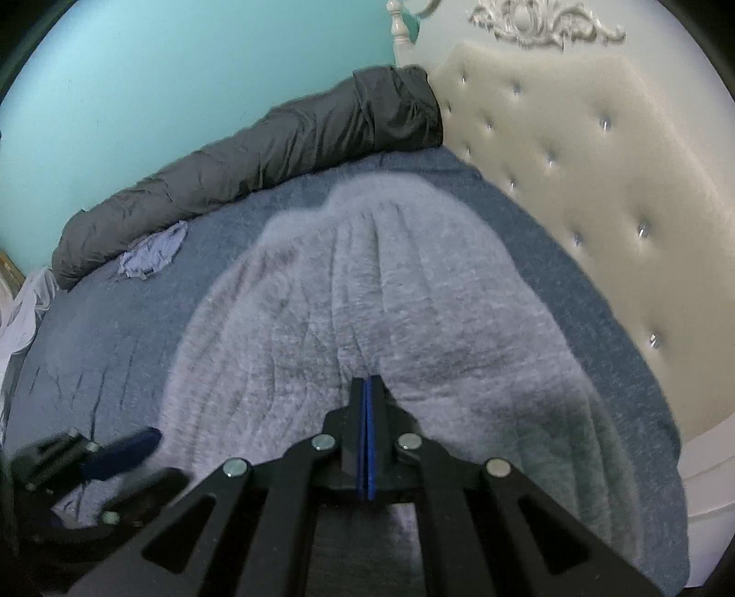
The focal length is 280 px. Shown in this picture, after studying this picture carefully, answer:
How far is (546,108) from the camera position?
0.270 meters

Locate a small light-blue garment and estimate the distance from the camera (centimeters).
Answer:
(152, 253), 67.7 centimeters

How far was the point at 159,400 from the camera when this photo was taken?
0.380m

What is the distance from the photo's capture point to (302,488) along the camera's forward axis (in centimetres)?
6.0

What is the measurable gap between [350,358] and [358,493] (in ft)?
0.242

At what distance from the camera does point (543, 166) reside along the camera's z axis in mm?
348

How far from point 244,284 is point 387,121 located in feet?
2.236

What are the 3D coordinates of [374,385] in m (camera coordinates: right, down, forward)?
(0.002, 0.027, 0.115)

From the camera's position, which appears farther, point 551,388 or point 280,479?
point 551,388

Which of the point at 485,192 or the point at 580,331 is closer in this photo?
the point at 580,331

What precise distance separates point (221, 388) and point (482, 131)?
0.637m

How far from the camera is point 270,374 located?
0.133 metres

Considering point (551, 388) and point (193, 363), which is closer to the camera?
point (551, 388)

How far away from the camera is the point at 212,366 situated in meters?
0.139

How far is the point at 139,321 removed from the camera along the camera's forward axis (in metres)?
0.522

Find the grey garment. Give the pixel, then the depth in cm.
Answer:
[368,294], 15.4 cm

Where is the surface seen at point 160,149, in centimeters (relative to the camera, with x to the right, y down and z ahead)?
(-83.8, -68.5, 75.6)

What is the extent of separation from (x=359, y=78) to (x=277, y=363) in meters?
0.858

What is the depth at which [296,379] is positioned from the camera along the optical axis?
0.131 meters
